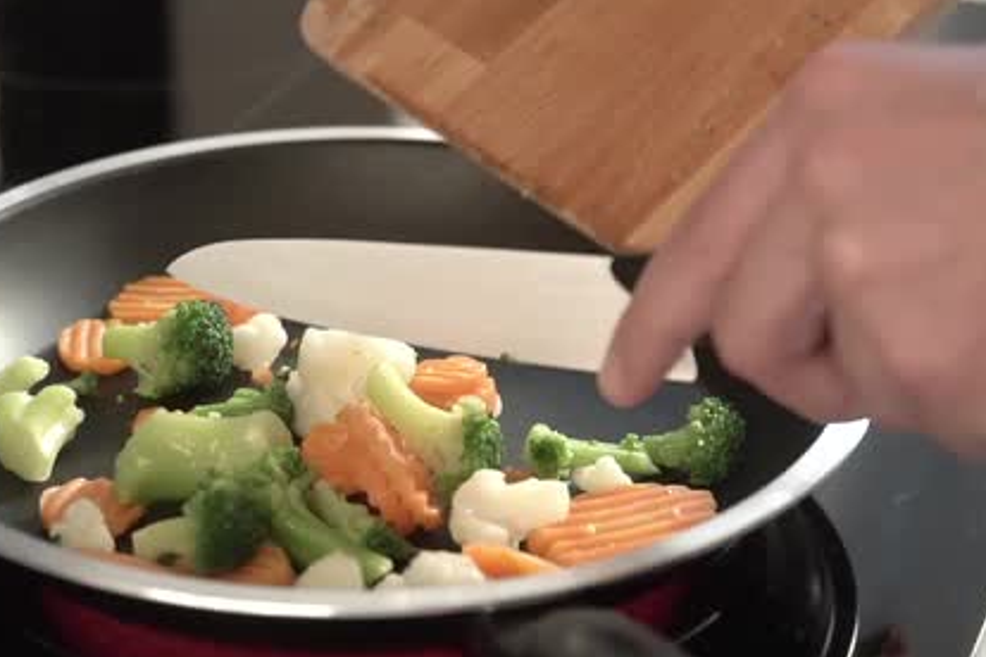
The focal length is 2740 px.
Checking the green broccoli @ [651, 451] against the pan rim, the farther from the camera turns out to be the green broccoli.
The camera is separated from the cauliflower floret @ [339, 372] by 73.2 cm.
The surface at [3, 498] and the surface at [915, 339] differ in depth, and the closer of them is the surface at [915, 339].
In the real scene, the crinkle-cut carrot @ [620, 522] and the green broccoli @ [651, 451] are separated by 3.8 cm, point to point.
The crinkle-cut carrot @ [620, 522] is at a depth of 68.6 cm.
